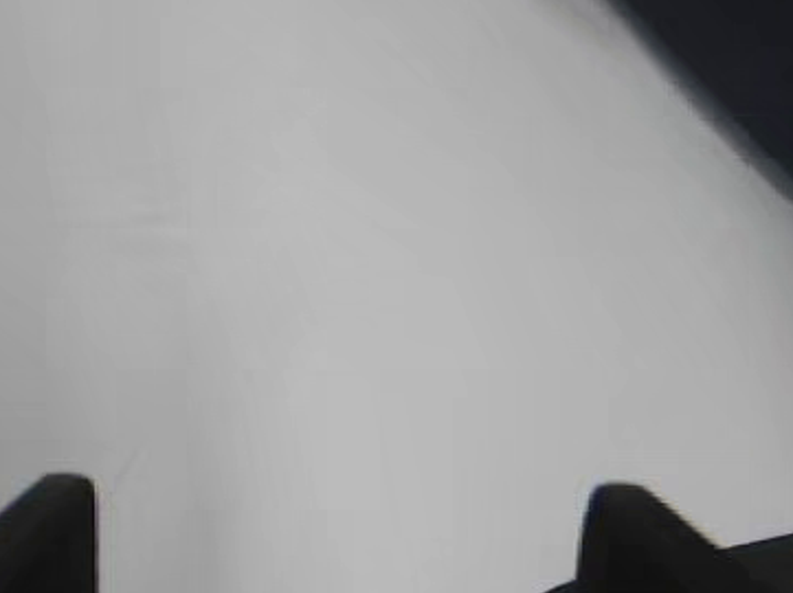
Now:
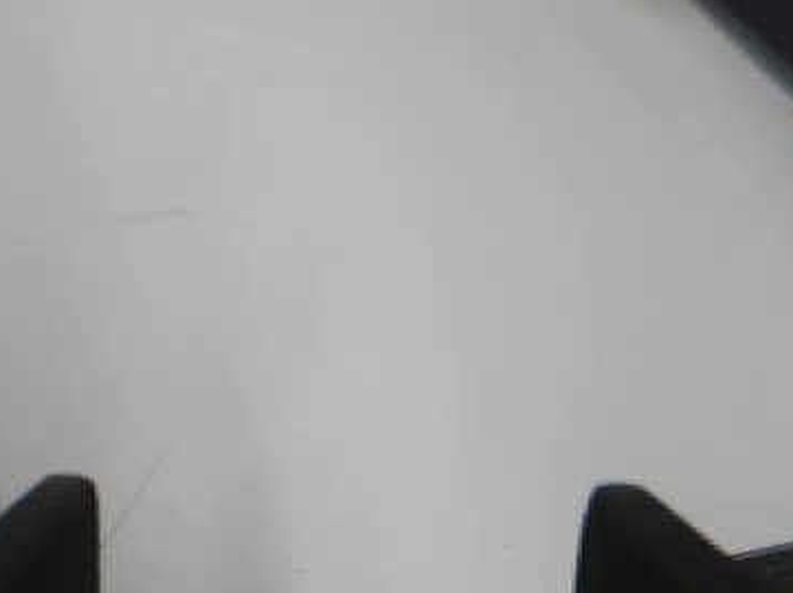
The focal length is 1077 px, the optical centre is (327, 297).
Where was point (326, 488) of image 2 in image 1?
[282, 501]
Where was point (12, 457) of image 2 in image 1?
[1, 471]
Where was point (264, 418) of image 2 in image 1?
[228, 436]
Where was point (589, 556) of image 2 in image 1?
on the gripper
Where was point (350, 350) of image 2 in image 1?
[307, 373]
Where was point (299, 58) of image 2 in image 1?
[267, 88]
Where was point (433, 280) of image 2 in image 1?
[384, 308]
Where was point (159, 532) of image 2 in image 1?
[133, 540]
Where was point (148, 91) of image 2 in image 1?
[124, 119]
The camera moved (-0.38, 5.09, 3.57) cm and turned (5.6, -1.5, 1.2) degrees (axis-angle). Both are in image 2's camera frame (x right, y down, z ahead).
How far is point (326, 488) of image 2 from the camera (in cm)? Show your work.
Match in image 1: (282, 501)
Lens distortion: small
Without the rotation = (282, 501) rotated by (-5.6, 1.5, -1.2) degrees = (315, 613)
Disparity in y = 613 − 488 = 125 px
Pixels from centre = 613 − 297 = 316 px
Depth = (focal length × move down − pixels from centre × move ahead) / disparity = (1077 × 5.09 − 316 × 3.57) / 125 = (5481.93 − 1128.12) / 125 = 4353.81 / 125 = 34.8 cm
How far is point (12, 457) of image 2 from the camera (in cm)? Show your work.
Match in image 1: (1, 471)
Lens distortion: small
Without the rotation = (1, 471) rotated by (-5.6, 1.5, -1.2) degrees = (30, 586)
Disparity in y = 586 − 457 = 129 px
Pixels from centre = 586 − 297 = 289 px
Depth = (focal length × move down − pixels from centre × move ahead) / disparity = (1077 × 5.09 − 289 × 3.57) / 129 = (5481.93 − 1031.73) / 129 = 4450.2 / 129 = 34.5 cm
